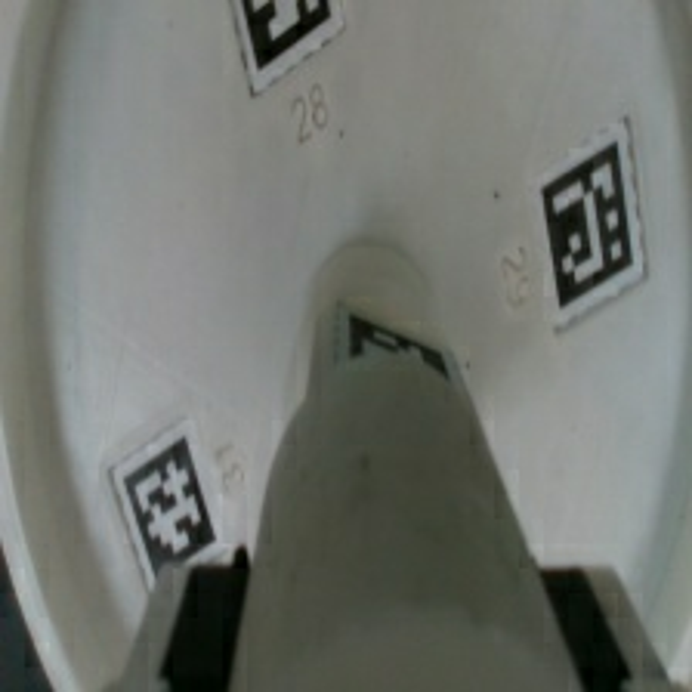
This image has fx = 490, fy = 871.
depth at point (78, 186) - 12.9 cm.
point (23, 112) depth estimate - 12.2 cm.
point (183, 406) depth estimate - 13.9 cm.
point (78, 535) range from camera - 14.4 cm.
